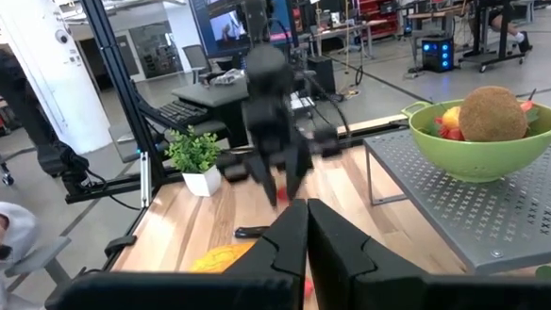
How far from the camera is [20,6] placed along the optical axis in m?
3.245

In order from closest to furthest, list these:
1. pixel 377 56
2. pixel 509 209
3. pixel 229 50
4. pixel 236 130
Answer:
pixel 509 209
pixel 236 130
pixel 229 50
pixel 377 56

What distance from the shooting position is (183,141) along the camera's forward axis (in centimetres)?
71.9

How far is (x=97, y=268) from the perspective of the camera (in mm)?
594

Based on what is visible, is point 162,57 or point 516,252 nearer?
point 516,252

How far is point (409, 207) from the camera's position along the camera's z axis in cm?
56.1

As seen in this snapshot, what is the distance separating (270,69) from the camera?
42.7 centimetres

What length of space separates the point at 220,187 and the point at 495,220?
0.605 m

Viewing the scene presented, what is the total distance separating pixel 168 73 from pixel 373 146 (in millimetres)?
4576

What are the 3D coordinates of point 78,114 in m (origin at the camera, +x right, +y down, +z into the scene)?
(-2.416, -0.497, 3.768)

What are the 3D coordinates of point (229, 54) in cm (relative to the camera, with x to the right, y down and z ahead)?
(-18.9, -41.6, 127.2)

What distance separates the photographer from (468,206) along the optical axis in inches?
13.01

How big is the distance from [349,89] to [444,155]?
4019mm

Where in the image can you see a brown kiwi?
(492,114)

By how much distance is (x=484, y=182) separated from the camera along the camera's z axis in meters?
0.368

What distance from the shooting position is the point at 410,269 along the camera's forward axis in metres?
0.060

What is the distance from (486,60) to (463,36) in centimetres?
62.5

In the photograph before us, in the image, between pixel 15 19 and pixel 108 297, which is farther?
pixel 15 19
